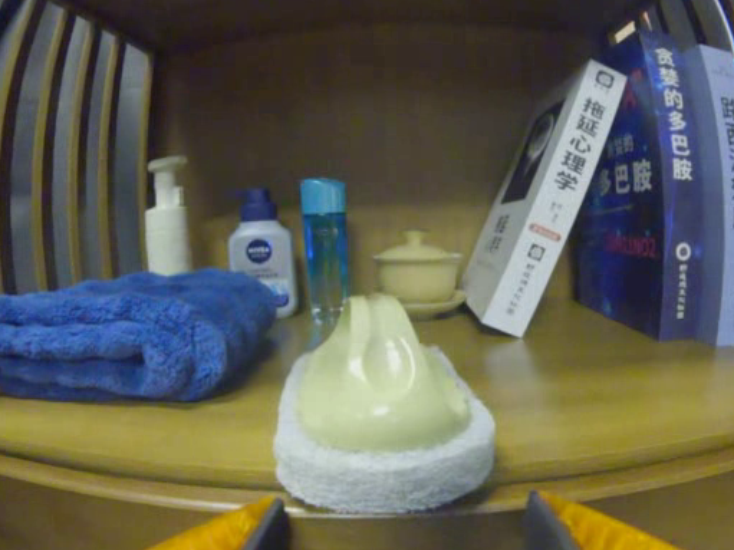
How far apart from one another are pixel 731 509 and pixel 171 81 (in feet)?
2.126

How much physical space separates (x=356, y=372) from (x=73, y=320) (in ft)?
0.564

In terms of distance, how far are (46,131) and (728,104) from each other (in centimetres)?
50.7

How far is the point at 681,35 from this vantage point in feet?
0.938

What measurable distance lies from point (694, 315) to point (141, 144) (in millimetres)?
553

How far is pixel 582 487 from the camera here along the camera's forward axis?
135 millimetres

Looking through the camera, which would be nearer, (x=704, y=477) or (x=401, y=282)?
(x=704, y=477)

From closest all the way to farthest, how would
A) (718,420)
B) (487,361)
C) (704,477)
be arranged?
1. (704,477)
2. (718,420)
3. (487,361)

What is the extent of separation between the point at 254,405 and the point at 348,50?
0.441 meters

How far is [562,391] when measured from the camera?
20.9 cm

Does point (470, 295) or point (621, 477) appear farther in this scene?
point (470, 295)

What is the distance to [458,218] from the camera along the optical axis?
477 millimetres

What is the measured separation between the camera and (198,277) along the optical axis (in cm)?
30.9

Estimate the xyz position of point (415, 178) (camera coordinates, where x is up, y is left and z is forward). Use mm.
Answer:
(116, -49, 479)

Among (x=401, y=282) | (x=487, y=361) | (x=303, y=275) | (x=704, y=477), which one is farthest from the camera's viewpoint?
(x=303, y=275)

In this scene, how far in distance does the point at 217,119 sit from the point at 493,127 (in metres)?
0.300

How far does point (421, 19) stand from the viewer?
1.478 feet

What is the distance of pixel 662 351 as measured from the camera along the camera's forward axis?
0.852ft

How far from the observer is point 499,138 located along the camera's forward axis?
46.9cm

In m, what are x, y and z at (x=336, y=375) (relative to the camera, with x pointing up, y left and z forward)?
(-0.038, 0.010, 0.153)

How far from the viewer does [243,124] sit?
485 mm

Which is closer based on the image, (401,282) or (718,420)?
(718,420)

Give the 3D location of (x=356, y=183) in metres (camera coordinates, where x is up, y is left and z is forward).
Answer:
(0.110, 0.012, 0.483)
